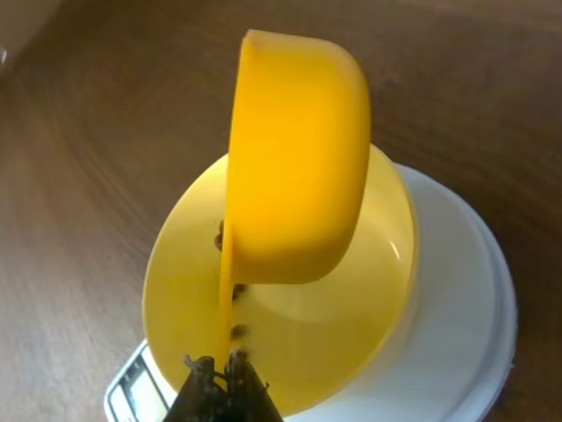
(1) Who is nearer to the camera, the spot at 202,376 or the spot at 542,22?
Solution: the spot at 202,376
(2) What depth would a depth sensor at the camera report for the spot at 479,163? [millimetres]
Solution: ~242 mm
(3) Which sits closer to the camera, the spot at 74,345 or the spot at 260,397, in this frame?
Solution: the spot at 260,397
